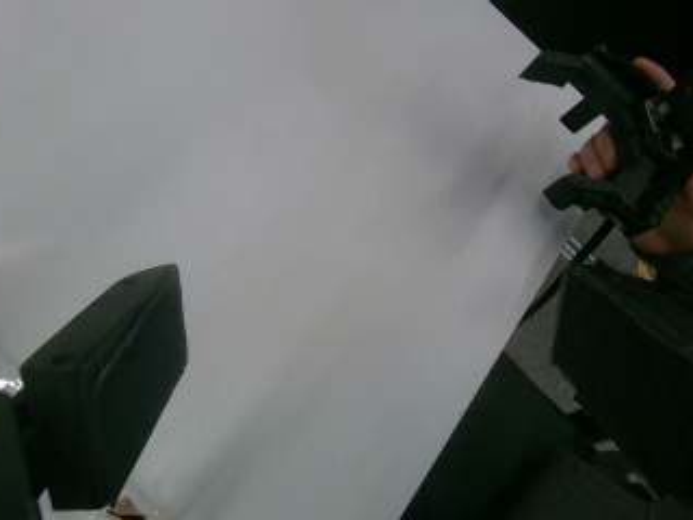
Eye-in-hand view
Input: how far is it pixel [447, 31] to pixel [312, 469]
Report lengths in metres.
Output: About 0.440 metres, straight-line.
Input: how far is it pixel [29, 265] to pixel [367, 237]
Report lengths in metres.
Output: About 0.227 metres, straight-line.
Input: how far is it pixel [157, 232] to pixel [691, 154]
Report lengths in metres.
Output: About 0.369 metres, straight-line.
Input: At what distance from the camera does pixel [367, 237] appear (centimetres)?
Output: It's 36.7 centimetres away.
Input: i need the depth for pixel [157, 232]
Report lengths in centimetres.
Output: 30.2 centimetres from the camera.
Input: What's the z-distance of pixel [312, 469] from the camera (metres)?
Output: Looks like 0.290 metres.
